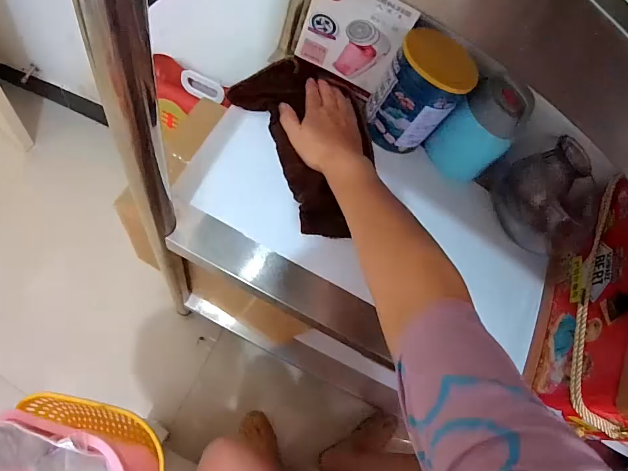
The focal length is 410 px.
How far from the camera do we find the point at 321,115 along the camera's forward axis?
520mm

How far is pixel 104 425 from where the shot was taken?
34.3 cm

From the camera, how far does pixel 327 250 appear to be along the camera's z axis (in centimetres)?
48.1

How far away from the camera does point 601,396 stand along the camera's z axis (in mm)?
348

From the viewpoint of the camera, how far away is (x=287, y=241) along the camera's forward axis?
47.6 centimetres

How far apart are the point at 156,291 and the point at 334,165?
2.187ft

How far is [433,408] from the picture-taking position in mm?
241

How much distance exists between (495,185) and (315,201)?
0.910 feet

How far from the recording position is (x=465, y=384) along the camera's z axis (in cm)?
24.1

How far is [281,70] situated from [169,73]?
0.33 m

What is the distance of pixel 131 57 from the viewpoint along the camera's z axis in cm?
19.8

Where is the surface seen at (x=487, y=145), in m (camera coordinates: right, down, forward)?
(0.245, -0.129, 0.521)

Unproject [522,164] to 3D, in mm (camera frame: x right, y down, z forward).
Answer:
(293, -104, 510)

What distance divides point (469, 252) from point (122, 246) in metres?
0.83

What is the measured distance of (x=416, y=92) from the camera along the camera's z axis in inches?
17.94

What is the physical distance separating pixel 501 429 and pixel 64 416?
406mm

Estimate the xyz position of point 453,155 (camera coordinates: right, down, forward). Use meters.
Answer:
(0.208, -0.121, 0.570)

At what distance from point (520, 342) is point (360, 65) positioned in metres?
0.45
